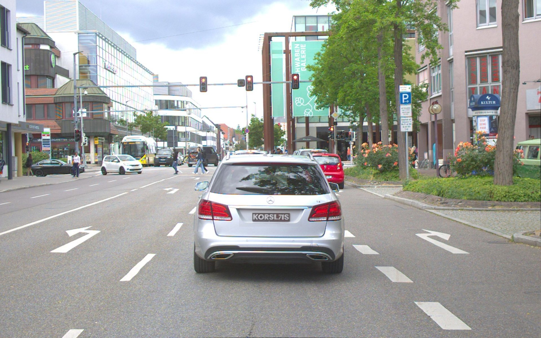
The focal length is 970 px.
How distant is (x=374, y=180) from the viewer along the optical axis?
42162mm

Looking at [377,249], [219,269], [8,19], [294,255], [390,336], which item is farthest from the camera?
[8,19]

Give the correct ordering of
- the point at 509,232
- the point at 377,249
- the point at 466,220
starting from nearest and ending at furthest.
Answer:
the point at 377,249 < the point at 509,232 < the point at 466,220

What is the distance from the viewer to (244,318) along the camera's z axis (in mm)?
8817

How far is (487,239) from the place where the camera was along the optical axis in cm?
1732

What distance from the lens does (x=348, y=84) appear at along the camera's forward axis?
53.7 metres

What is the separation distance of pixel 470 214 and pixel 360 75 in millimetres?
35965

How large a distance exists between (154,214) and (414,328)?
15.4m

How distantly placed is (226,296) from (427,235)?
8.37 meters

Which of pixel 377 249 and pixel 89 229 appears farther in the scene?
pixel 89 229

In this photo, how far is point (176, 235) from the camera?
17.4 metres

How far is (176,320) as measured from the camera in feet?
28.9

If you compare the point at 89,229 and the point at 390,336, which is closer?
the point at 390,336

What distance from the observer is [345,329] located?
8.38m

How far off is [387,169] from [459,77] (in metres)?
20.0

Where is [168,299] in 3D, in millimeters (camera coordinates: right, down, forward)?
(-1047, 1384, 10045)

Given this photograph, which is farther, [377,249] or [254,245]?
[377,249]

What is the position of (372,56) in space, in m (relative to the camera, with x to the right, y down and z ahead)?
(5.67, -5.95, 52.78)

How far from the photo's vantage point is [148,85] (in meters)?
64.5

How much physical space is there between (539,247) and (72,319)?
30.1 feet

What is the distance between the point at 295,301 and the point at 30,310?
2651mm

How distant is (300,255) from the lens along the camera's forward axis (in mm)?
10710

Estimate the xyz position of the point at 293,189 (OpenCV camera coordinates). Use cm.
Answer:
(28, 27, 1106)
